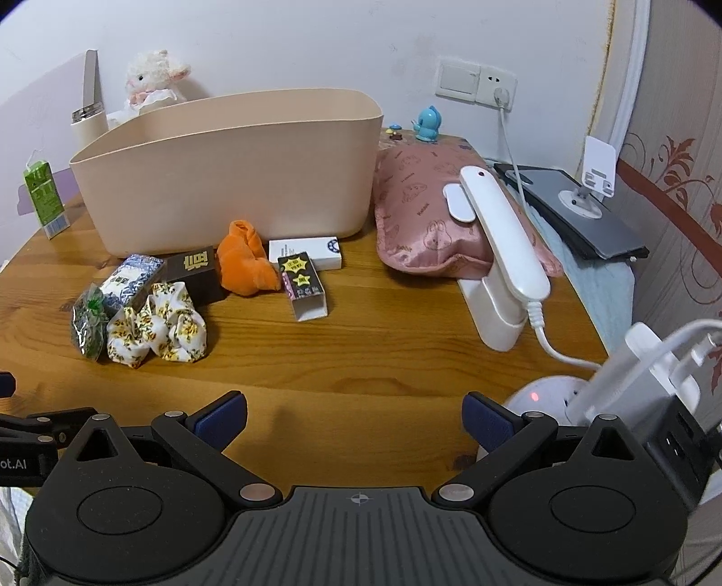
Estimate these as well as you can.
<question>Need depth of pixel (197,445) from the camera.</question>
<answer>Somewhere near 0.070 m.</answer>
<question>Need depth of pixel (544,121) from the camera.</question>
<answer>Somewhere near 0.579 m.</answer>
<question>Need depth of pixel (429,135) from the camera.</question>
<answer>Somewhere near 0.558 m.</answer>
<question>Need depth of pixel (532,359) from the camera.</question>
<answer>Somewhere near 0.219 m.</answer>
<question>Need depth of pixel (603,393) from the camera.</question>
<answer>Somewhere near 0.122 m.</answer>
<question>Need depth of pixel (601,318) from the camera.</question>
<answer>Somewhere near 0.455 m.</answer>
